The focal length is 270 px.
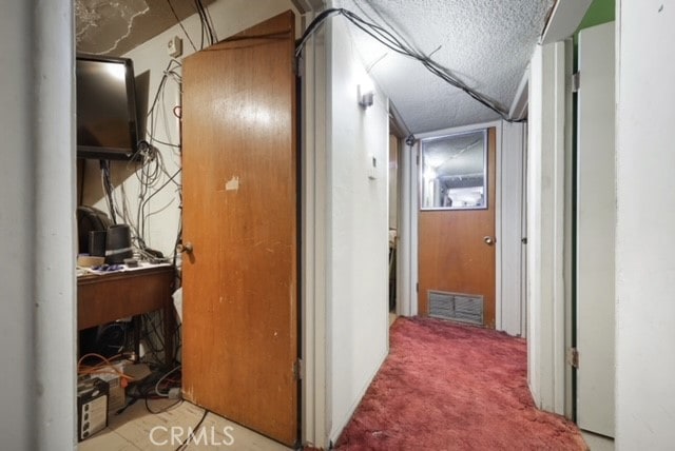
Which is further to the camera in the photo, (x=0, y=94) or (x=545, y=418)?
(x=545, y=418)

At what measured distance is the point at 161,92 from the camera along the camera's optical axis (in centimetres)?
196

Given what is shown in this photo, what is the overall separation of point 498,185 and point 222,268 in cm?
267

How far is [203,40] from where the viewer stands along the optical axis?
5.68ft

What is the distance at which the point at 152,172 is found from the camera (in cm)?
202

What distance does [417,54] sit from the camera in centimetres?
172

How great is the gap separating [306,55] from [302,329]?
128 centimetres

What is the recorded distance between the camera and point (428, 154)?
317 centimetres

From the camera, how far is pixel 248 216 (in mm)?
1379

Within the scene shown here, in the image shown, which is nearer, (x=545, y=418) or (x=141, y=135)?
(x=545, y=418)

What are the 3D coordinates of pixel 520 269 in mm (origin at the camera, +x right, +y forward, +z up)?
(1762, 2637, -421)

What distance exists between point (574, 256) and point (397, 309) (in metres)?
2.02

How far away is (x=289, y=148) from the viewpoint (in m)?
1.25

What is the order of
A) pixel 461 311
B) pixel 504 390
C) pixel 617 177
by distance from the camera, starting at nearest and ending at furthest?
pixel 617 177
pixel 504 390
pixel 461 311

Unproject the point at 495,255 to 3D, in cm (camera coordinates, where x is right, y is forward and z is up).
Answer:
(160, 279, -31)

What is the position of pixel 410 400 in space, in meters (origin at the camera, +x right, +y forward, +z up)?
(0.44, 1.66, -1.07)

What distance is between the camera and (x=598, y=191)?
1368 millimetres

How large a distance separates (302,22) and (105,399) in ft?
6.95

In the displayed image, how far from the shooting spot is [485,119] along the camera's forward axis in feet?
9.05

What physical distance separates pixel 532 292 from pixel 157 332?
8.41 ft

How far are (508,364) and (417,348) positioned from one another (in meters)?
0.68

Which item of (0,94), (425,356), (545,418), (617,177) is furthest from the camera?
(425,356)
